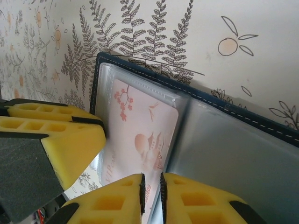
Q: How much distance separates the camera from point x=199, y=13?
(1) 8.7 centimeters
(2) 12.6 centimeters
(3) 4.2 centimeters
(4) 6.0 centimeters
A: (1) 8.7 centimeters
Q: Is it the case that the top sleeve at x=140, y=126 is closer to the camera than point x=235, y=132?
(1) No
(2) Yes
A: (1) No
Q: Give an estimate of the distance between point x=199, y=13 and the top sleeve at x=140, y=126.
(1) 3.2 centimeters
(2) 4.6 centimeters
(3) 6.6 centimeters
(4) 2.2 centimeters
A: (3) 6.6 centimeters
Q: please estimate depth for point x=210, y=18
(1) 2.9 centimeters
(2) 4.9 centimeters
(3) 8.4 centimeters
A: (3) 8.4 centimeters
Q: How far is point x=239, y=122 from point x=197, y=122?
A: 1.9 centimeters
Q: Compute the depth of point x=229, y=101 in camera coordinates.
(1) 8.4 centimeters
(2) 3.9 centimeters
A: (1) 8.4 centimeters
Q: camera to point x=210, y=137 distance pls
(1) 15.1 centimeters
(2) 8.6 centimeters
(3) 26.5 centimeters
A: (2) 8.6 centimeters
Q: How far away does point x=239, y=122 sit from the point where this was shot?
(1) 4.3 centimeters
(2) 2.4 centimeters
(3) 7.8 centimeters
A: (3) 7.8 centimeters
